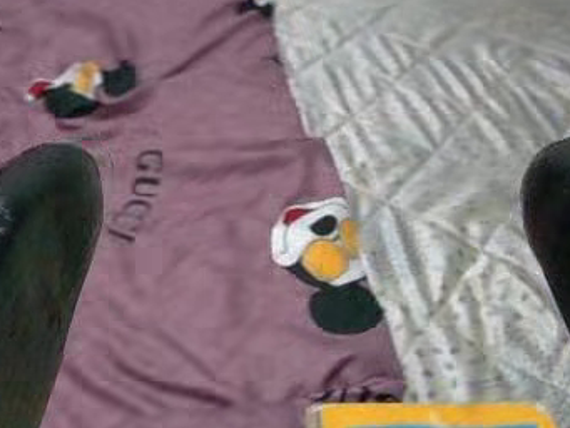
From the look of it, the surface at (27, 30) is 72.0 centimeters from the camera.
Compared with the surface at (422, 415), the surface at (453, 117) is farther from the lens by 26.5 centimeters.
The camera's distance to the surface at (196, 74) comes out to 67.7 centimeters.
Looking through the camera, the surface at (500, 61) is about 79.4 centimeters away.
The distance from the camera to the surface at (493, 61) is 79.3 centimeters.
